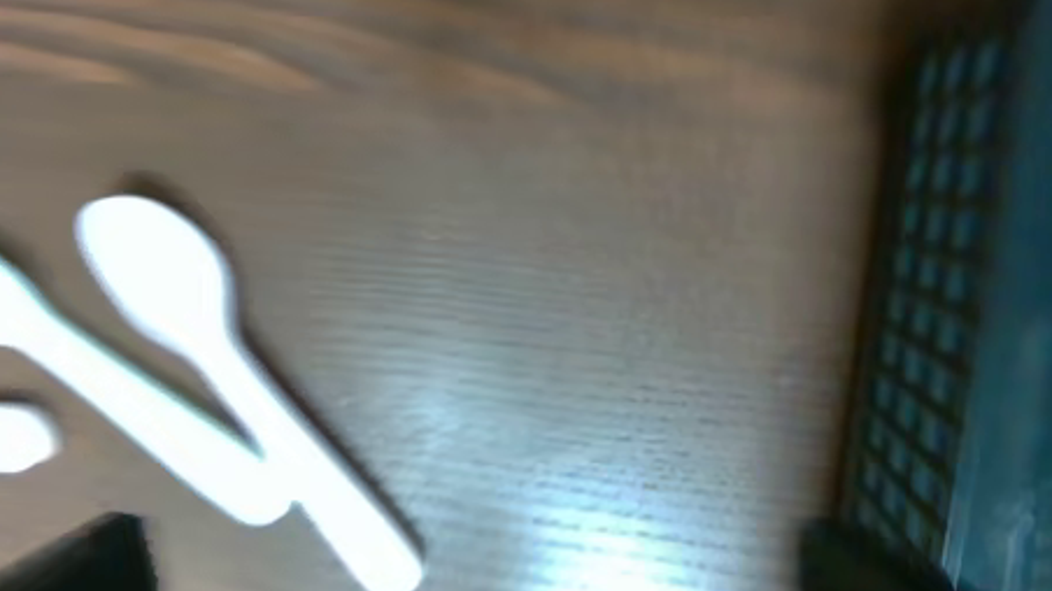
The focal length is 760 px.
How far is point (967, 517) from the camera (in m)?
0.156
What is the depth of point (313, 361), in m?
0.251
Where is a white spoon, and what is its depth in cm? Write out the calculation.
Pixel: (161, 271)
Edges: (99, 201), (422, 568)
Size in pixels = √((422 − 99)² + (568 − 201)²) = 489 px
Real size ≈ 16.2 cm
Distance from the camera = focal length × real size ÷ size in pixels = 760 × 16.2 ÷ 489 = 25.2 cm
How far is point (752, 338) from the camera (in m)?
0.235
